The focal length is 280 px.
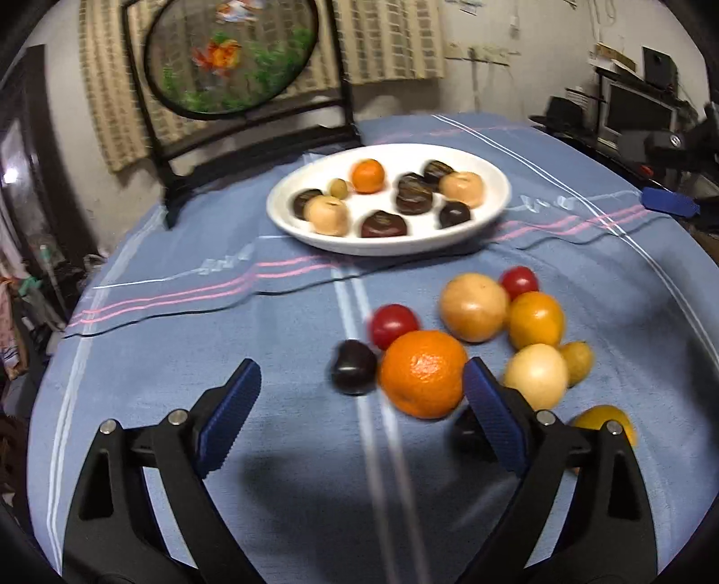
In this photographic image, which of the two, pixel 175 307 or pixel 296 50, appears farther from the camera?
pixel 296 50

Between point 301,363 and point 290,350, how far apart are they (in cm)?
1.3

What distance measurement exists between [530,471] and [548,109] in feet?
4.569

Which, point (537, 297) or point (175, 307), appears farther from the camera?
point (175, 307)

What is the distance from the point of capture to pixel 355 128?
0.398 meters

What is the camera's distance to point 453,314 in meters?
0.156

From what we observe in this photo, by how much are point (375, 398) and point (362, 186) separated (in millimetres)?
236

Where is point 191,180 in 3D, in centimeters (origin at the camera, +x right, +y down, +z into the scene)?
(-30.0, -18.7, 40.3)

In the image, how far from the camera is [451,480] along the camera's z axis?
10.1 cm

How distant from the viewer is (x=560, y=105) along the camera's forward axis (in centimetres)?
76.5

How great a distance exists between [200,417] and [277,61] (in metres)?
0.476

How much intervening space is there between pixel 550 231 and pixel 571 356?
0.159 m

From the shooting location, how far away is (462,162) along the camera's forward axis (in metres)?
0.311

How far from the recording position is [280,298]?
0.205 meters

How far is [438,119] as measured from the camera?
1.682ft

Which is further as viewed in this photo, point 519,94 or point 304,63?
point 519,94

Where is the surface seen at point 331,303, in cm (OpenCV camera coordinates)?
(-2.0, 1.4, 19.8)

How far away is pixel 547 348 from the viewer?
0.374 feet

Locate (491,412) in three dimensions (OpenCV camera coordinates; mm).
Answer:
(45, 43, 79)

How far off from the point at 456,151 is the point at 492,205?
5.26 inches

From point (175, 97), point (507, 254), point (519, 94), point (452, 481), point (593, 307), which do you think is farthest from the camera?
point (519, 94)

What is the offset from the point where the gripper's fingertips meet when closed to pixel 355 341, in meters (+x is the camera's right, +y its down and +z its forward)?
(-0.002, -0.004, 0.019)

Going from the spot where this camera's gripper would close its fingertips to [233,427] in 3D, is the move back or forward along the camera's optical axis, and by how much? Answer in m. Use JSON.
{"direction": "back", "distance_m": 0.052}

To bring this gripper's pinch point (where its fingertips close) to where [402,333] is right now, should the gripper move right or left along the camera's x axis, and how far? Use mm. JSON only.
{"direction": "right", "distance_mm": 24}

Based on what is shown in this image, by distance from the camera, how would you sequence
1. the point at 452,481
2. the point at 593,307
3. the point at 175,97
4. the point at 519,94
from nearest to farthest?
the point at 452,481
the point at 593,307
the point at 175,97
the point at 519,94

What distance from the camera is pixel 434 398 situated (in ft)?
0.378

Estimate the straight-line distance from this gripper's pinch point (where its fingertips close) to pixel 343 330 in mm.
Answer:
52
